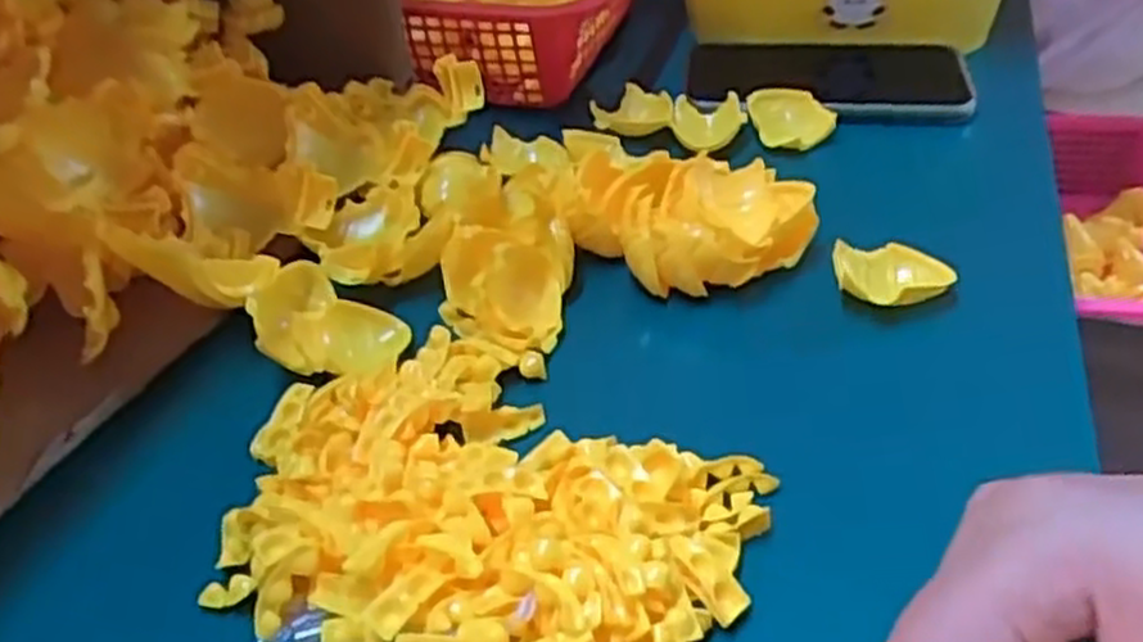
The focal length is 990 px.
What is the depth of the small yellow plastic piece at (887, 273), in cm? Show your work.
Opposite edges: (833, 271), (958, 277)
Real span ≈ 5.0 cm
Apparent span = √((958 - 833)² + (277 - 271)²) = 125 px
Distance from the camera = focal length × real span / apparent span = 990 × 5.0 / 125 = 39.6 cm
